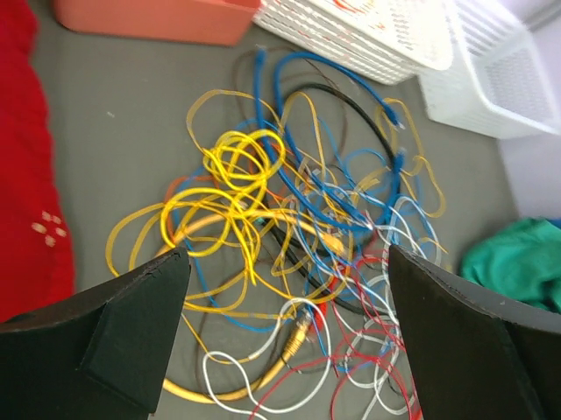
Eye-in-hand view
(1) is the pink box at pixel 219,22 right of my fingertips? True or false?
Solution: false
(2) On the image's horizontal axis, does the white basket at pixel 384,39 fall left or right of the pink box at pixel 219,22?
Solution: right
